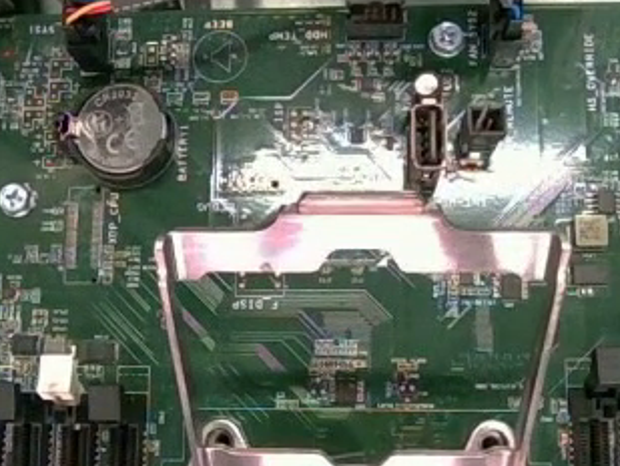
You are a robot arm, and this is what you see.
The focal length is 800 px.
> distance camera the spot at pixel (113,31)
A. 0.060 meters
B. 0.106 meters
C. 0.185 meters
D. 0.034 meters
C.
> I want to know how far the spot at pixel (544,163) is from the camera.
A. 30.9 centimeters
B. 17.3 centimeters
B.
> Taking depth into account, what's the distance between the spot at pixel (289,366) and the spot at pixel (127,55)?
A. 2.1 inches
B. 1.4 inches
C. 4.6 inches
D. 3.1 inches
D.
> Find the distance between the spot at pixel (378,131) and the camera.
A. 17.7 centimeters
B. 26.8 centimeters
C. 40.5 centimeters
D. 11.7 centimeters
A.
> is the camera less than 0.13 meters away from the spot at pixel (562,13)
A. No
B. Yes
A.
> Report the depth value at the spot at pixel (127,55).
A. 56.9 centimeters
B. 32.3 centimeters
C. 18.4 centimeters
C.
